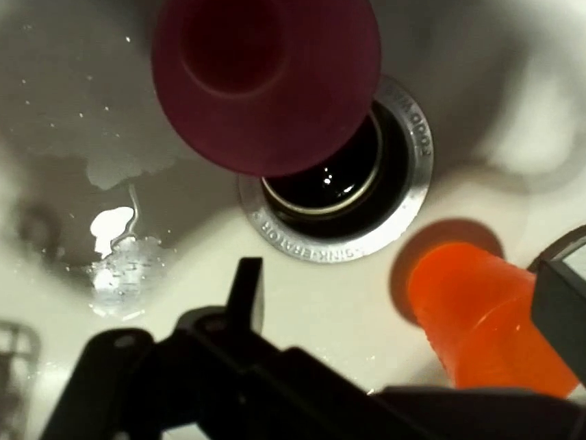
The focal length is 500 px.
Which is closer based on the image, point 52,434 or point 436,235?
point 52,434

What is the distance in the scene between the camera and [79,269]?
260 millimetres

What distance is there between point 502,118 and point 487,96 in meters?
0.017

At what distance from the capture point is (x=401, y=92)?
0.265 m

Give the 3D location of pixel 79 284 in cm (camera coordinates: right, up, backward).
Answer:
(-11.1, -3.3, -26.3)

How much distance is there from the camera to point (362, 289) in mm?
304

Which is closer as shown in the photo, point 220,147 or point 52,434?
point 52,434

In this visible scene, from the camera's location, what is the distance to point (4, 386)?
0.868ft

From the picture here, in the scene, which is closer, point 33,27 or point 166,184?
point 33,27

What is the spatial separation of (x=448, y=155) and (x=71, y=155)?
0.650ft

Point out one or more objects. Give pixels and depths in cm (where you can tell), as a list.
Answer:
- orange cup (469, 316): 23.2 cm
- pink cup (298, 110)

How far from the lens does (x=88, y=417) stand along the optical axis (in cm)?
8.6

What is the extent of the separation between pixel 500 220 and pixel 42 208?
0.841ft

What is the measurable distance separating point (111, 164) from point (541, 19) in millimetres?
234

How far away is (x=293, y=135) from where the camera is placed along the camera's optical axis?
0.596 ft

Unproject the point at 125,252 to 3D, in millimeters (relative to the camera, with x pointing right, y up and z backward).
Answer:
(-87, -17, -263)

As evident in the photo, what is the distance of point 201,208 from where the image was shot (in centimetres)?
26.5

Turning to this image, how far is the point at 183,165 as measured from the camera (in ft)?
0.834
